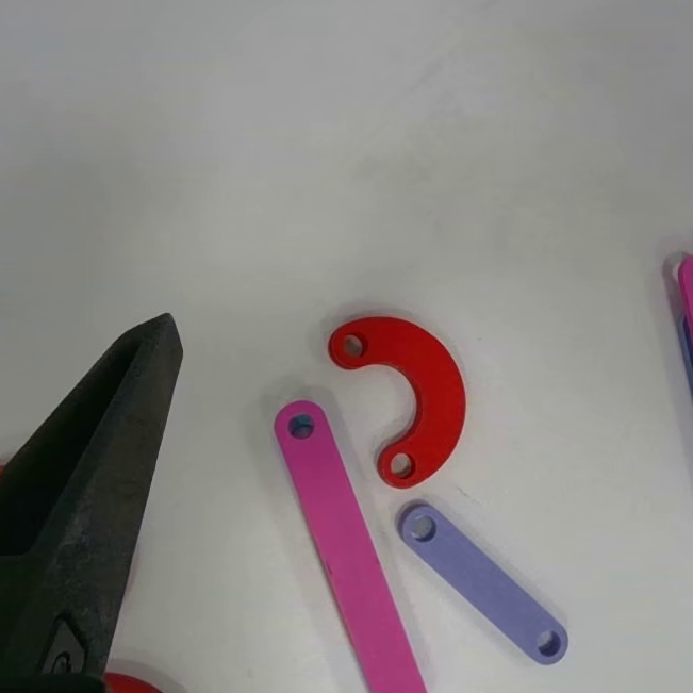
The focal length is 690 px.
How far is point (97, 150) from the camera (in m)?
0.257
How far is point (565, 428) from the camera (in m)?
0.290
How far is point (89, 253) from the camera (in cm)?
25.3
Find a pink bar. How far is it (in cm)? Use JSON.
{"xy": [350, 563], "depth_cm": 25.7}
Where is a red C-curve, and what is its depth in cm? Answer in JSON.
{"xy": [375, 340], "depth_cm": 27.0}
